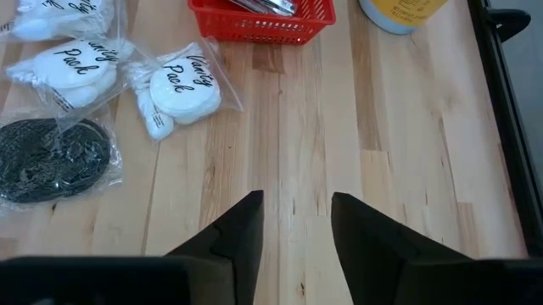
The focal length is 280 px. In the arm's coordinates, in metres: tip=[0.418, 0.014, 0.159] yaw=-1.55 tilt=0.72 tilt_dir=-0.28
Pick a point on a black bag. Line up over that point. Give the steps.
Black bag: at (51, 161)
Where the gripper would land: (238, 227)
Gap right in the image ≈ -0.163 m
Gap up in the image ≈ 0.048 m
Image right, in the arm's axes = (cos(yaw), sin(yaw)) = (cos(-1.55), sin(-1.55)) = (0.021, -1.000)
Image up, in the arm's axes = (-sin(yaw), cos(yaw)) = (1.000, 0.021)
Move = gap right * image right + gap up * image up = -0.163 * (0.021, -1.000) + 0.048 * (1.000, 0.021) = (0.045, 0.164) m
Target = tip + move = (0.418, 0.014) + (0.045, 0.164) = (0.463, 0.178) m
Length of the move = sqrt(0.045^2 + 0.164^2) = 0.170 m
Lined up already (within 0.02 m)? 0.170 >= 0.02, so no
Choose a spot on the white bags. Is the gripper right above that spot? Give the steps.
White bags: at (174, 85)
Where the gripper would land: (238, 227)
Gap right in the image ≈ -0.071 m
Gap up in the image ≈ 0.128 m
Image right, in the arm's axes = (cos(yaw), sin(yaw)) = (cos(-1.55), sin(-1.55)) = (0.021, -1.000)
Image up, in the arm's axes = (-sin(yaw), cos(yaw)) = (1.000, 0.021)
Move = gap right * image right + gap up * image up = -0.071 * (0.021, -1.000) + 0.128 * (1.000, 0.021) = (0.127, 0.074) m
Target = tip + move = (0.418, 0.014) + (0.127, 0.074) = (0.545, 0.088) m
Length of the move = sqrt(0.127^2 + 0.074^2) = 0.147 m
Lined up (within 0.02 m)? 0.147 >= 0.02, so no
